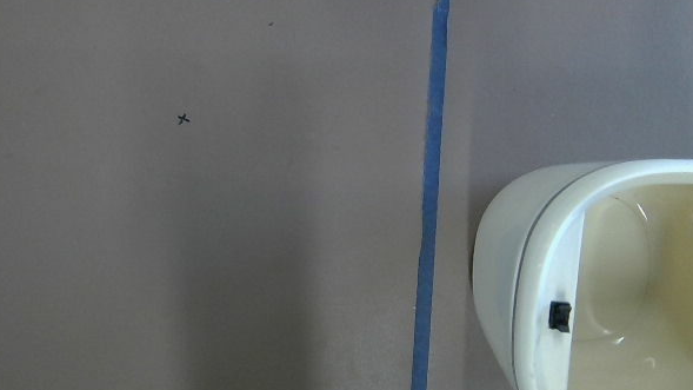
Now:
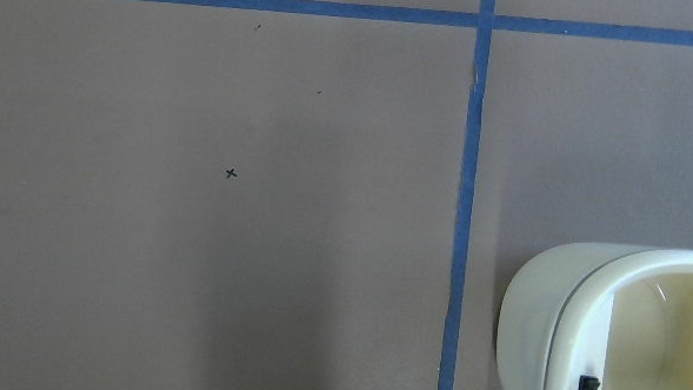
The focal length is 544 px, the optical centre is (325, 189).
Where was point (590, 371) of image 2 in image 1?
[561, 296]
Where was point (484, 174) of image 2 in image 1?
[452, 102]
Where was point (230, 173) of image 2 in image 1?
[182, 119]
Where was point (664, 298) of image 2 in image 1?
[644, 216]
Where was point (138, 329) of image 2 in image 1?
[101, 289]
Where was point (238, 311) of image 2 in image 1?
[203, 263]
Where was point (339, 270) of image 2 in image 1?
[305, 213]
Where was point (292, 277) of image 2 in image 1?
[257, 224]
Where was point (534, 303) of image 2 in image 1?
[504, 231]
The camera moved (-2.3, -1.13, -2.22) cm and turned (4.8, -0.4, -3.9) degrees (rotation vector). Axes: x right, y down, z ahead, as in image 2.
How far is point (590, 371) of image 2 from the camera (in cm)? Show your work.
Match in image 1: (561, 296)
Lens distortion: small
Without the rotation = (561, 296) rotated by (-4.8, 0.4, 3.9) degrees = (561, 361)
Disparity in x = 561 − 590 = -29 px
Pixels from centre = 561 − 325 = 236 px
Depth = (focal length × move right − pixels from centre × move ahead) / disparity = (544 × (-2.3) − 236 × (-2.22)) / (-29) = (-1251.2 − (-523.92)) / (-29) = -727.28 / (-29) = 25.1 cm
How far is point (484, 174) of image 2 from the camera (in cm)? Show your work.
Match in image 1: (452, 102)
Lens distortion: small
Without the rotation = (452, 102) rotated by (-4.8, 0.4, 3.9) degrees = (459, 157)
Disparity in x = 459 − 484 = -25 px
Pixels from centre = 459 − 325 = 134 px
Depth = (focal length × move right − pixels from centre × move ahead) / disparity = (544 × (-2.3) − 134 × (-2.22)) / (-25) = (-1251.2 − (-297.48)) / (-25) = -953.72 / (-25) = 38.1 cm
